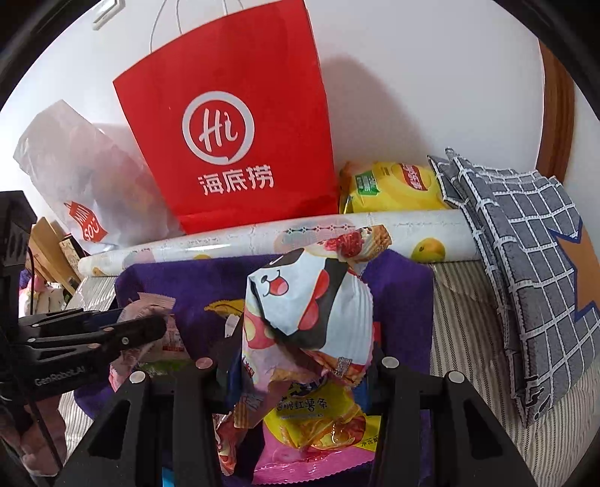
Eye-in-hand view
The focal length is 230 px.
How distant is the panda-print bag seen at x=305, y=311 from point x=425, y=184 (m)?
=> about 0.284 meters
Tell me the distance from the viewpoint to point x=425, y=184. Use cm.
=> about 26.2 centimeters
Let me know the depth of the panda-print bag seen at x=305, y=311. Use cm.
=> about 6.7 centimeters
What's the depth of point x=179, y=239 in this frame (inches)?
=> about 10.2 inches
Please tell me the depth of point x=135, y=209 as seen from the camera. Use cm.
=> about 27.5 centimeters
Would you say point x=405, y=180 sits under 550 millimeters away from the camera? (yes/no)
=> yes
